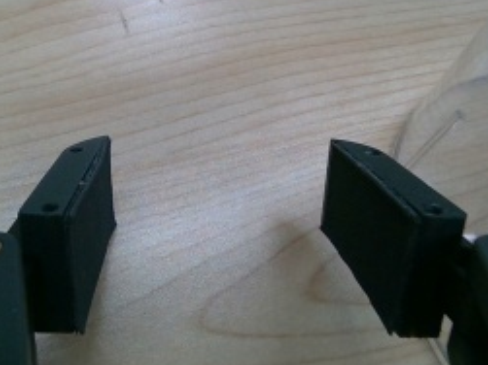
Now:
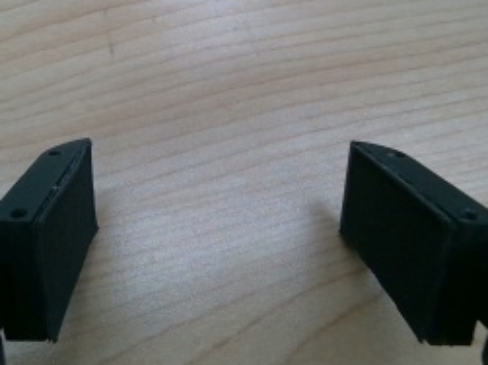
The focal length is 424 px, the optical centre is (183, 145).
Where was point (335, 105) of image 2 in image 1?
[326, 75]
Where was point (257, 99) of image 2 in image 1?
[261, 69]
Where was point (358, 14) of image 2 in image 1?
[337, 1]
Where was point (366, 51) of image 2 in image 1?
[347, 32]
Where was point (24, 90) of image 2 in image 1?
[46, 58]
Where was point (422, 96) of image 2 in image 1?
[396, 68]
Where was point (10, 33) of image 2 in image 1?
[25, 8]
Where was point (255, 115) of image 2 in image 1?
[261, 82]
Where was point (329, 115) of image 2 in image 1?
[322, 83]
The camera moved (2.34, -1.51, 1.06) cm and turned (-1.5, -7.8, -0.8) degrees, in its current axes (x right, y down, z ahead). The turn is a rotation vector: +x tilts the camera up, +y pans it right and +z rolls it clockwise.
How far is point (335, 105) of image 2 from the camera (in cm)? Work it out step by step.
In image 1: (326, 75)
Lens distortion: small
Without the rotation = (326, 75) rotated by (1.5, 7.8, 0.8) degrees = (396, 62)
Shift in x = 396 − 335 = 61 px
Pixels from centre = 396 − 183 = 213 px
Depth = (focal length × move right − pixels from centre × move ahead) / shift = (424 × 2.34 − 213 × 1.06) / 61 = (992.16 − 225.78) / 61 = 766.38 / 61 = 12.6 cm
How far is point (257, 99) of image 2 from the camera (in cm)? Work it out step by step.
In image 1: (261, 69)
Lens distortion: small
Without the rotation = (261, 69) rotated by (1.5, 7.8, 0.8) degrees = (324, 56)
Shift in x = 324 − 257 = 67 px
Pixels from centre = 324 − 183 = 141 px
Depth = (focal length × move right − pixels from centre × move ahead) / shift = (424 × 2.34 − 141 × 1.06) / 67 = (992.16 − 149.46) / 67 = 842.7 / 67 = 12.6 cm
